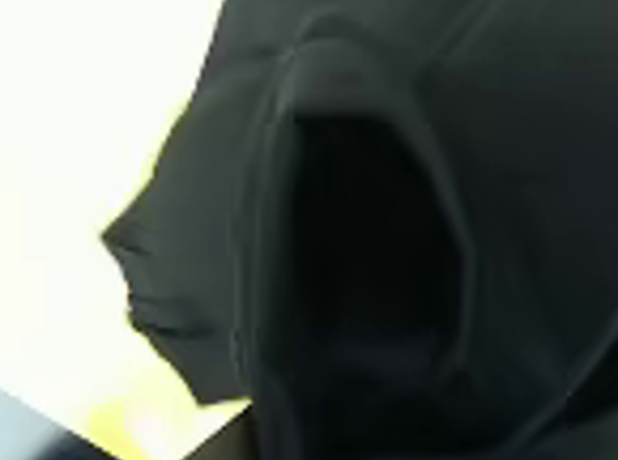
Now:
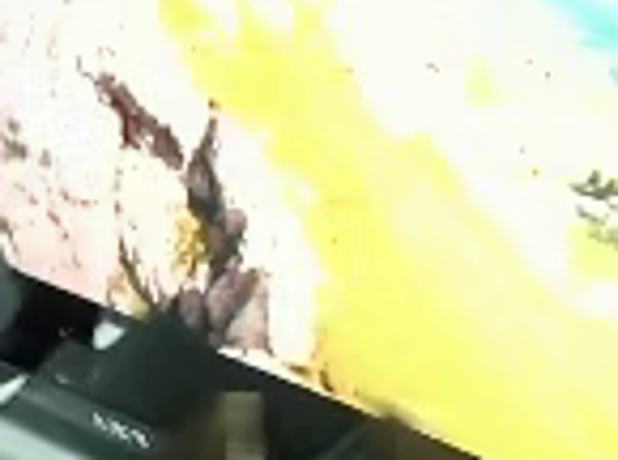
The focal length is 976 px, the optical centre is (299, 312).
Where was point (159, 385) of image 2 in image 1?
out of view
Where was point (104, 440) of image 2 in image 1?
out of view
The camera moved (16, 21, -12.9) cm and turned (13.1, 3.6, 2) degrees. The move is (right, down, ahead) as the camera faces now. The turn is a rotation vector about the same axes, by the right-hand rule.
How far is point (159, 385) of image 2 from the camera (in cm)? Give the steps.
In image 1: out of view, so can't triangulate
Estimated depth: about 43.3 cm
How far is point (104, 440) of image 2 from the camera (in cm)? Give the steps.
In image 1: out of view, so can't triangulate
Estimated depth: about 45.0 cm
